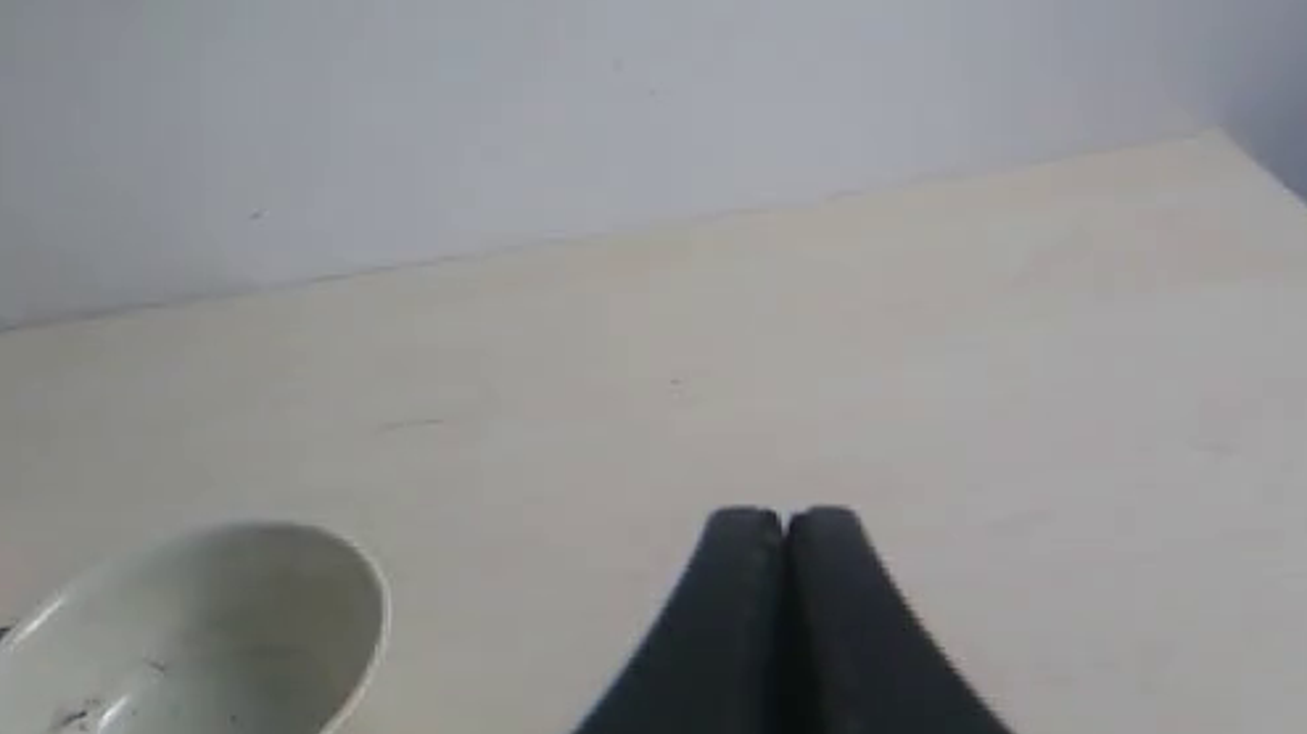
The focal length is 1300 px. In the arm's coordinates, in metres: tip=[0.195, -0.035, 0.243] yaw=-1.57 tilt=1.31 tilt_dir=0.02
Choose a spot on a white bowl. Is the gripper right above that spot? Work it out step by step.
White bowl: at (172, 693)
Where the gripper would land: below the image
Error right in the image ≈ -0.218 m
Error up in the image ≈ 0.197 m
Image right, in the arm's axes = (cos(yaw), sin(yaw)) = (cos(-1.57), sin(-1.57)) = (0.001, -1.000)
Image up, in the arm's axes = (-sin(yaw), cos(yaw)) = (1.000, 0.001)
Move = error right × image right + error up × image up = -0.218 × (0.001, -1.000) + 0.197 × (1.000, 0.001) = (0.197, 0.218) m
Goal = tip + move = (0.195, -0.035) + (0.197, 0.218) = (0.392, 0.183) m
Distance to move = √(0.197² + 0.218²) = 0.294 m
Lined up (within 0.02 m)? 0.294 ≥ 0.02, so no
